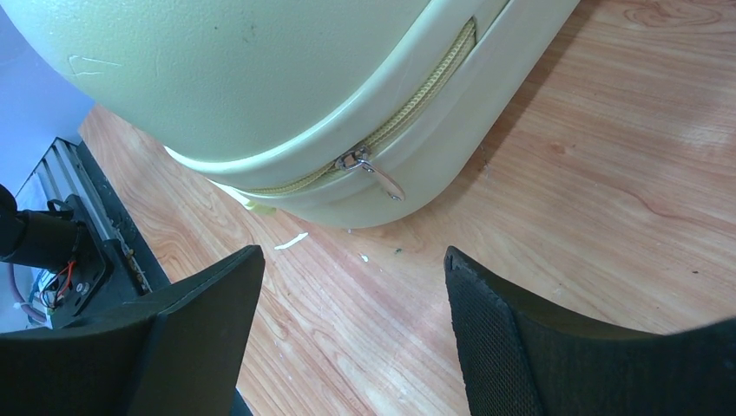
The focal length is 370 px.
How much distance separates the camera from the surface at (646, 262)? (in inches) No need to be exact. 7 inches.
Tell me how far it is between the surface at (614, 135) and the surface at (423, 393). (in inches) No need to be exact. 7 inches.
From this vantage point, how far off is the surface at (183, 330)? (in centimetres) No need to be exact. 9 centimetres.
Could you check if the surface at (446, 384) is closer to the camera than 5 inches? No.
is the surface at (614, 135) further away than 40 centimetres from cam No.
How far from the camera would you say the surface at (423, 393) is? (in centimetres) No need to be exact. 21 centimetres.
